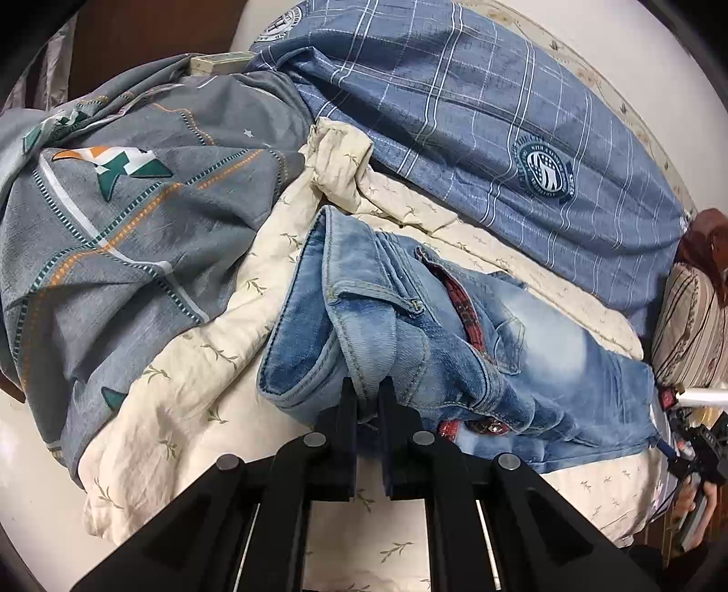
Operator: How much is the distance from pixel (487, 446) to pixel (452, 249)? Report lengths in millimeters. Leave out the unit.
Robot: 288
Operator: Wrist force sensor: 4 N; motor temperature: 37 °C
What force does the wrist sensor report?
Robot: 4 N
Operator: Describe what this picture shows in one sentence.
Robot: A black two-fingered gripper reaches toward blue jeans lying on a cream sheet with a leafy pattern, with a grey patterned cloth to the left and a blue checked cloth with round crests behind.
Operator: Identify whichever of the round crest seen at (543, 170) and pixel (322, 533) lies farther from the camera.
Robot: round crest seen at (543, 170)
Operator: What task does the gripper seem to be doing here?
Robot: It seems to be handling a pair of jeans on a bed, perhaps to fold or pick them up.
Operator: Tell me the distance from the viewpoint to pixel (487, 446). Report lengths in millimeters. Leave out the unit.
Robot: 168
